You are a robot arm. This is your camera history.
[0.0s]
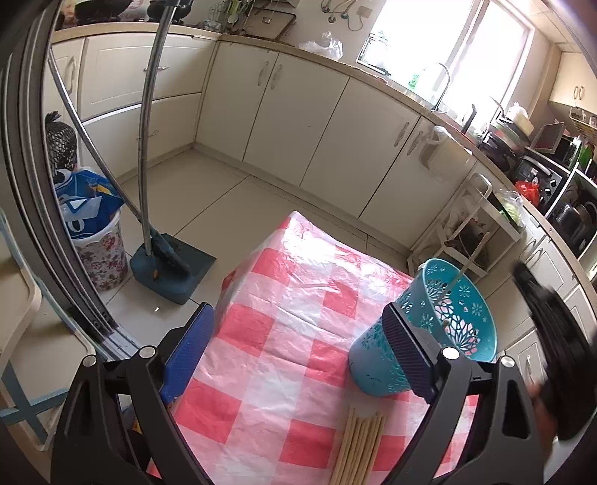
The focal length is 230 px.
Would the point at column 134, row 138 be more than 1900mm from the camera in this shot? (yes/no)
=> no
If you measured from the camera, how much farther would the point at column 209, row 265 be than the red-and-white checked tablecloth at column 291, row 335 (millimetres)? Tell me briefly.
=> Estimated 522mm.
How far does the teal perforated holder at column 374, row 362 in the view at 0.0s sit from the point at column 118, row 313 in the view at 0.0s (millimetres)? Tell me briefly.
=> Somewhere around 720mm.
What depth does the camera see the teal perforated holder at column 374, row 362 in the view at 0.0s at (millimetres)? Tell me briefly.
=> 223mm from the camera.
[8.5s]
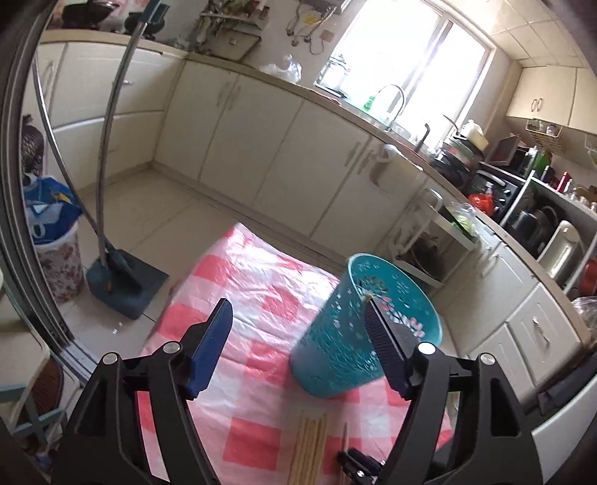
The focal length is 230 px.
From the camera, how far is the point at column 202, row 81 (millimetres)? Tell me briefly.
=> Close to 944mm.
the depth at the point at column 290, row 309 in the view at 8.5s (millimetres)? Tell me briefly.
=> Estimated at 354mm.
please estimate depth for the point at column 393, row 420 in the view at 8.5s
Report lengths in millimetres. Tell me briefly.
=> Looks like 249mm.
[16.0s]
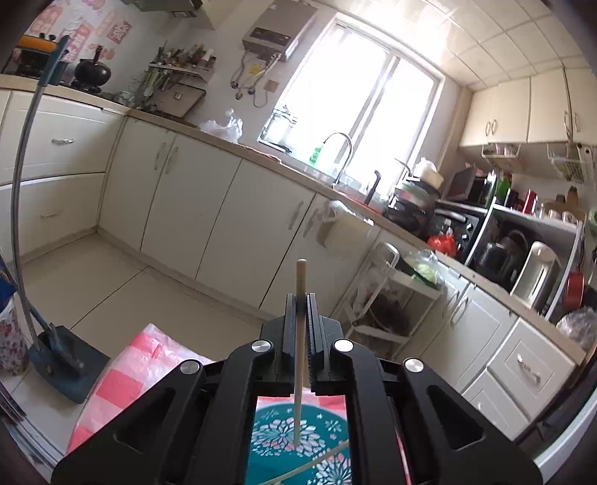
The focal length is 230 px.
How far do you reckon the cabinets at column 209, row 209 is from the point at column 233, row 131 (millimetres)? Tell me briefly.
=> Close to 478mm.
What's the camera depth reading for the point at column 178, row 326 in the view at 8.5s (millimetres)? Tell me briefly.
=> Close to 235mm.
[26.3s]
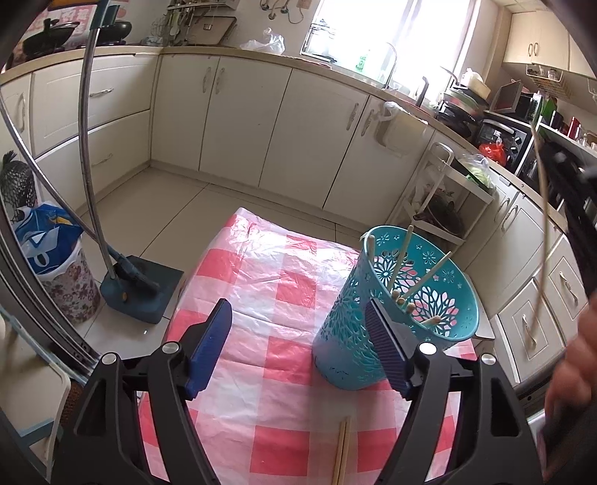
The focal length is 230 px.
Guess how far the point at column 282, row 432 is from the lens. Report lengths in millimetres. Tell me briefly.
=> 172mm or so.
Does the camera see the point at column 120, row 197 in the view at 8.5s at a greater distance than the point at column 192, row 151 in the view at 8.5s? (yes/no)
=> no
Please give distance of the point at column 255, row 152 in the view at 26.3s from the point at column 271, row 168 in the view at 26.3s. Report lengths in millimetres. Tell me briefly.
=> About 125mm apart.
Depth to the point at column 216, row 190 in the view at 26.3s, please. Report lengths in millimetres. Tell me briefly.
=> Depth: 1242mm.
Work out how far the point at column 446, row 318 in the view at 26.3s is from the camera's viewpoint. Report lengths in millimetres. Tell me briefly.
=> That's 196mm.
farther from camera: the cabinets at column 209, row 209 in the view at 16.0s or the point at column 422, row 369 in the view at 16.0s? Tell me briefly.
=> That's the cabinets at column 209, row 209 in the view at 16.0s.
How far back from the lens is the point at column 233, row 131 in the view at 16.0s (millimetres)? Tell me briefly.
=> Depth: 1148mm.
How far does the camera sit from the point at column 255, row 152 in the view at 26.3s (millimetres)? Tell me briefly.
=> Its depth is about 1117mm.
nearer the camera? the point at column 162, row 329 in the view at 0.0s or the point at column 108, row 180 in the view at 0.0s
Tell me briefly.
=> The point at column 108, row 180 in the view at 0.0s sits closer.
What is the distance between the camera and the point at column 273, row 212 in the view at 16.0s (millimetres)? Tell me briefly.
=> It's roughly 1056mm from the lens.
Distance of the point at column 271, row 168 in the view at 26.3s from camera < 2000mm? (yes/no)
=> yes
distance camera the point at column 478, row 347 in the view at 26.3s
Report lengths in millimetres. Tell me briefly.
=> Maybe 674mm.
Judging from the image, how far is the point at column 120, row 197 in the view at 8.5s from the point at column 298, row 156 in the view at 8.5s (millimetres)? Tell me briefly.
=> About 972mm apart.
